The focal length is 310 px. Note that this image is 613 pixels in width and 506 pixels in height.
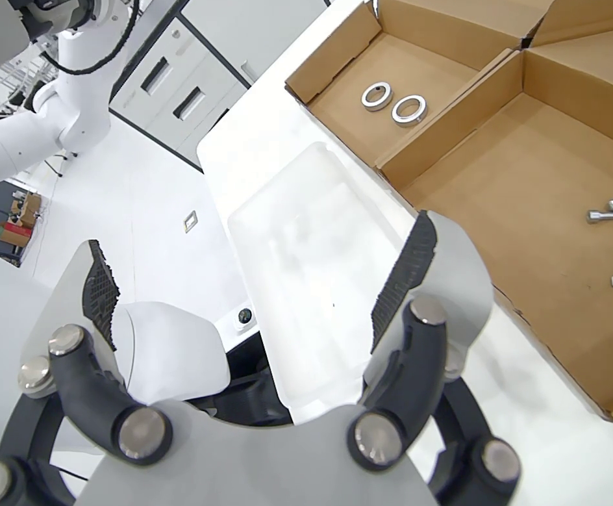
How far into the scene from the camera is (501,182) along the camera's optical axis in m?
0.390

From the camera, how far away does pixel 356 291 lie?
0.445 meters

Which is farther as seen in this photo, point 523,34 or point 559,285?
point 523,34

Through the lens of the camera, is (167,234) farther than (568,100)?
Yes

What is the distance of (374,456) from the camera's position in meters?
0.058

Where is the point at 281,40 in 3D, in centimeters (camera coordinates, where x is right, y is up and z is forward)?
(-8.8, 71.4, 97.4)

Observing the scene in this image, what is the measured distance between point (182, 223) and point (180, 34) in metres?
1.696

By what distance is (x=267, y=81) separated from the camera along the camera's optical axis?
2.467 ft

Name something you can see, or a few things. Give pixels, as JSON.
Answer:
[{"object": "rings", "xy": [398, 119]}]

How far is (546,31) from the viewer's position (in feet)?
1.137

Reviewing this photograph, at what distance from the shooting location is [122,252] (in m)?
2.769

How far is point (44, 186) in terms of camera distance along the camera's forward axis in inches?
198.79

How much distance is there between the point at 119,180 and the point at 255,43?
10.646ft

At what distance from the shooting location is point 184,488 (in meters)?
0.052

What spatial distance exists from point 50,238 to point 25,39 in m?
5.209

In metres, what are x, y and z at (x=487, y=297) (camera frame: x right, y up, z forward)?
(0.043, -0.011, 0.081)

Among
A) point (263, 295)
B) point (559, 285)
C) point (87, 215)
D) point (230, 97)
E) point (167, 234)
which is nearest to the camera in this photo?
point (559, 285)

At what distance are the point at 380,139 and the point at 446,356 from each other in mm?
482
